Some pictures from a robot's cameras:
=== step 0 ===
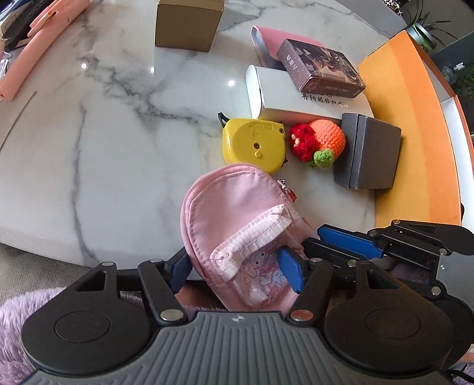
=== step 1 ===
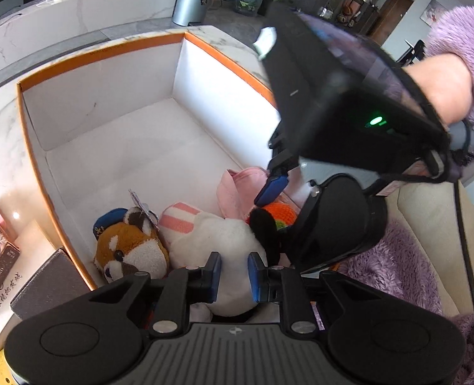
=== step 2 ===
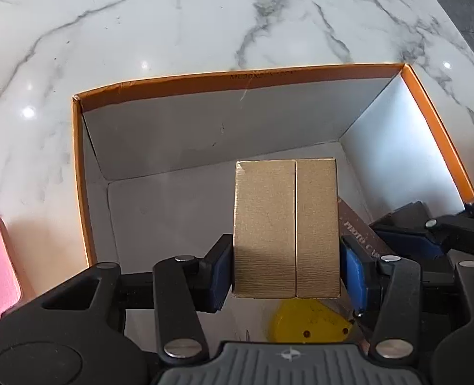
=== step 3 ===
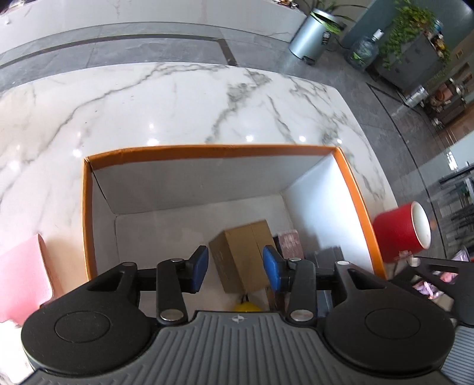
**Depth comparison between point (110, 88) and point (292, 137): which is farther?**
Point (292, 137)

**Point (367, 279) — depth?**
About 7.5 cm

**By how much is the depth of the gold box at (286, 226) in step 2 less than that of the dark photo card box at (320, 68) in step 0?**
3.4 cm

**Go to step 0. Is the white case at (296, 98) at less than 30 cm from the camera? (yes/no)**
Yes

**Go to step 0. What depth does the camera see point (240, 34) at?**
About 20.1 cm

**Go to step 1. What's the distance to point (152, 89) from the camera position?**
About 26.6 cm

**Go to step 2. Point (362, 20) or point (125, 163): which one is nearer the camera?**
Point (125, 163)

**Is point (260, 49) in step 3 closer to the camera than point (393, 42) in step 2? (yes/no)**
No

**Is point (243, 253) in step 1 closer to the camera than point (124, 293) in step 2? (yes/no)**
No

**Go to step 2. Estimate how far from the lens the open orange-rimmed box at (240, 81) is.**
About 17.4 cm

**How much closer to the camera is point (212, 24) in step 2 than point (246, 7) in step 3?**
76.0 cm

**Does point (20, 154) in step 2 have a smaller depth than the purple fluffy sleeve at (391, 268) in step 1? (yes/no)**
No

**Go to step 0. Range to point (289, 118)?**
About 17.9 cm

